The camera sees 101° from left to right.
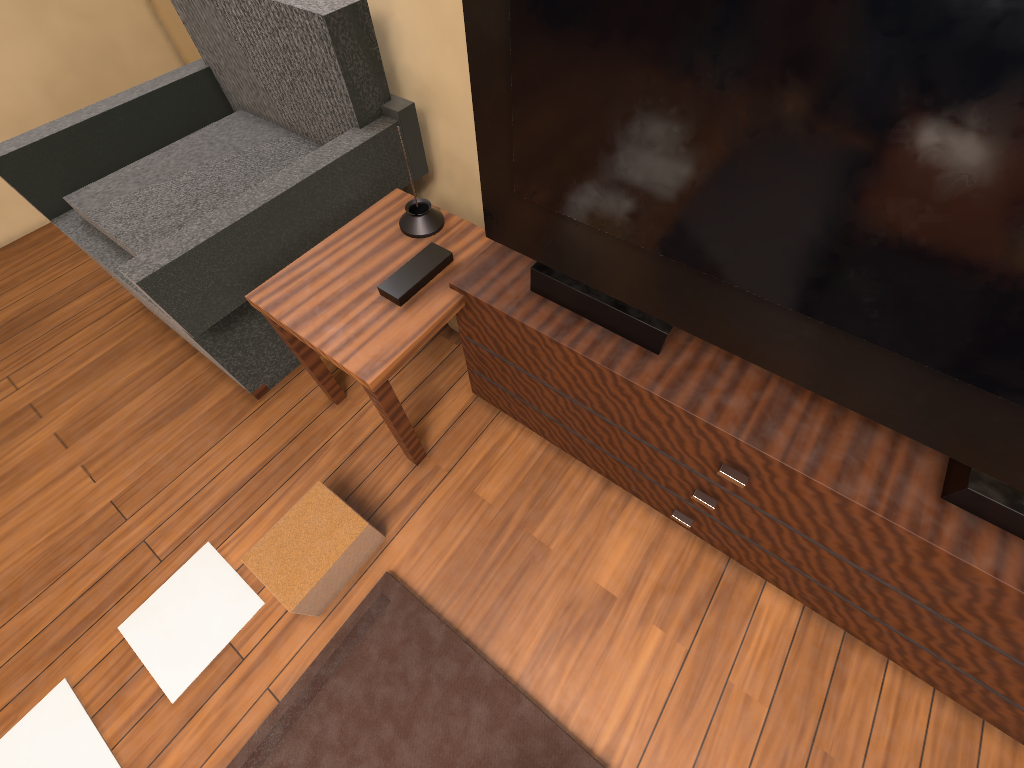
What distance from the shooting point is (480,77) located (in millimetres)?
754

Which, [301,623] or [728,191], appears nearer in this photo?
[728,191]

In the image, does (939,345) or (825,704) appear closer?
(939,345)

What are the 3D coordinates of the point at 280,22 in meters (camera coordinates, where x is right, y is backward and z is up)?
(-0.702, -1.288, 1.096)

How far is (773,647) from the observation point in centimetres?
117.4

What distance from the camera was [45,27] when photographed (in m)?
1.97

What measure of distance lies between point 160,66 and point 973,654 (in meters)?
4.02

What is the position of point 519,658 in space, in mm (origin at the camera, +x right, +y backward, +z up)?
(21, -1178, -762)

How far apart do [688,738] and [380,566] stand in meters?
0.95

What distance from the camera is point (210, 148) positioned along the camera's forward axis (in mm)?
1648

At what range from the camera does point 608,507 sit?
1.39m

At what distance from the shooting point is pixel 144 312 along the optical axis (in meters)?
1.92

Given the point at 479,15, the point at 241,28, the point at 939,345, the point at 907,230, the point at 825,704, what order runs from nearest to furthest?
the point at 907,230
the point at 939,345
the point at 479,15
the point at 825,704
the point at 241,28

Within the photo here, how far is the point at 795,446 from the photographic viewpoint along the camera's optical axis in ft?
2.86

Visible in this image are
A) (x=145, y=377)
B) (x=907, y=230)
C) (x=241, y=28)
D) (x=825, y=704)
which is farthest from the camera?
(x=145, y=377)

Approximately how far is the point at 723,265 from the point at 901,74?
305mm

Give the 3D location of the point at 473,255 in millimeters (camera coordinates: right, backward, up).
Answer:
(-112, -1235, 374)

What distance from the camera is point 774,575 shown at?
3.964 feet

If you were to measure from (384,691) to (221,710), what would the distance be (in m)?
0.44

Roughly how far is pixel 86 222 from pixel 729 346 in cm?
217.4

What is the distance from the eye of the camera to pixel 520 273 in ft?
3.81

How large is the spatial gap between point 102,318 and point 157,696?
162.6cm
